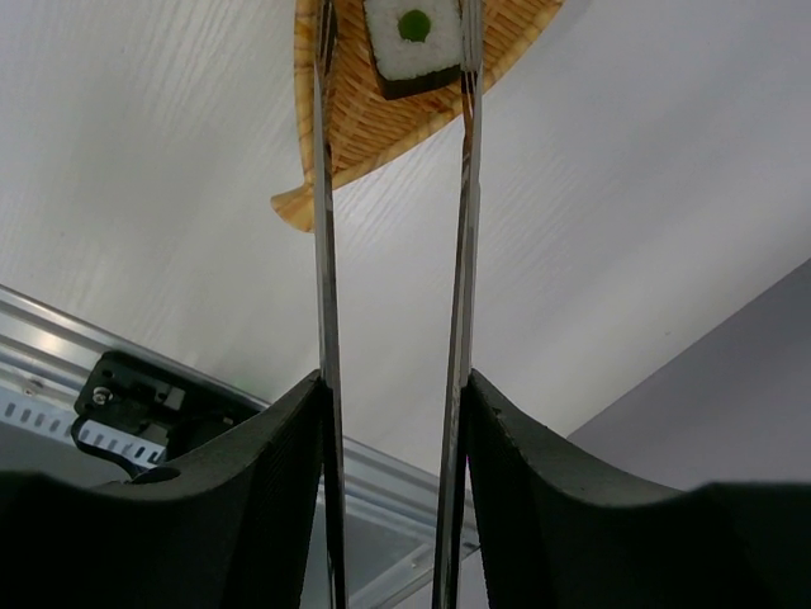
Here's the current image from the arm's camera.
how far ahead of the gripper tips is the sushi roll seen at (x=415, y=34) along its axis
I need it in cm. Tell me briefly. Still 14.7cm.
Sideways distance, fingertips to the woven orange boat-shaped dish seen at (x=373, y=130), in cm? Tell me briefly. 1.1cm left, more or less.
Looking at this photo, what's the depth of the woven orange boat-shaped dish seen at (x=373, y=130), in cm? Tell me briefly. Roughly 24.2cm.
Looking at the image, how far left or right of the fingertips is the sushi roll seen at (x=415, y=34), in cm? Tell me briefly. My estimate is 0.8cm right.
